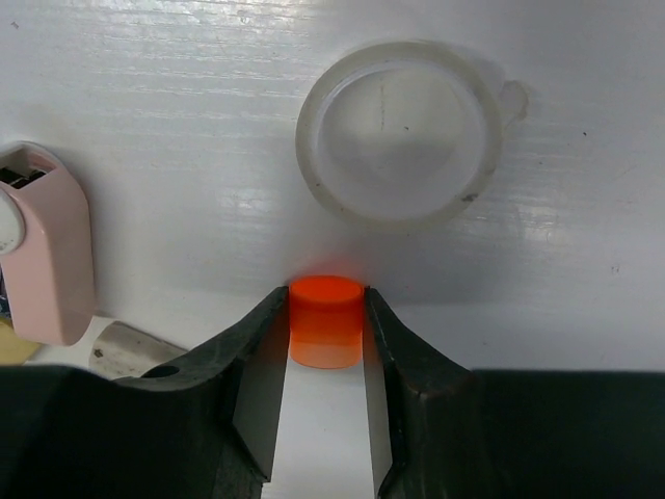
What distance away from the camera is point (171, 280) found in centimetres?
14.9

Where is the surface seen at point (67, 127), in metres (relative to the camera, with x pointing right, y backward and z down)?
(-0.083, -0.123, -0.036)

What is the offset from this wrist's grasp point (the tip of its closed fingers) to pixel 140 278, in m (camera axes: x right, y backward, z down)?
(-0.068, 0.000, -0.007)

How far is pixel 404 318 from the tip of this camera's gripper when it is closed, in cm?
3.1

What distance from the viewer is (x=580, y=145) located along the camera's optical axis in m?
0.118

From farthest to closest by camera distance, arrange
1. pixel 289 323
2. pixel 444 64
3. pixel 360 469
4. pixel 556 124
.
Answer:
pixel 360 469, pixel 289 323, pixel 556 124, pixel 444 64

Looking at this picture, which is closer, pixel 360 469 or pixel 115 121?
pixel 115 121

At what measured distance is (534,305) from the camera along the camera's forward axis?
148 millimetres

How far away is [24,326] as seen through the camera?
132mm

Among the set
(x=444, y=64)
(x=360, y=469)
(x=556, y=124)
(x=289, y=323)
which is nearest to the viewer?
(x=444, y=64)

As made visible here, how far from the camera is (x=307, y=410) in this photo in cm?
18.1

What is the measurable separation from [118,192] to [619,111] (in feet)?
0.504

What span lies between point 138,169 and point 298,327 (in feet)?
0.243

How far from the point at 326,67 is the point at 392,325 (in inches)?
2.83

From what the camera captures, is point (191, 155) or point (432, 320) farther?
point (432, 320)

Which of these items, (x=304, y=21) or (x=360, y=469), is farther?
(x=360, y=469)

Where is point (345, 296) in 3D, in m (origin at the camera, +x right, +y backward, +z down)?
(0.001, -0.140, 0.017)

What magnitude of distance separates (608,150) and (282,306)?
0.358 feet

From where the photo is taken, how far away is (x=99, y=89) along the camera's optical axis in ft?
0.383

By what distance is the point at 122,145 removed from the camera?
125mm

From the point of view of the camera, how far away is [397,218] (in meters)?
0.114

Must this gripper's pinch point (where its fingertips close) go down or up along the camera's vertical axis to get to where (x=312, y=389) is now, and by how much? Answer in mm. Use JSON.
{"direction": "down", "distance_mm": 42}

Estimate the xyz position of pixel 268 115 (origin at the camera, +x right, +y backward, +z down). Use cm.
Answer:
(-2.1, -11.8, -3.8)

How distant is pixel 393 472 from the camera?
69 mm

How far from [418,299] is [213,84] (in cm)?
9.8

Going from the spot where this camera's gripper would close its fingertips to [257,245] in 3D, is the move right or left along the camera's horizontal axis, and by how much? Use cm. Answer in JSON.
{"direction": "left", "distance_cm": 2.3}

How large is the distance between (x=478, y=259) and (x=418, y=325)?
0.035 metres
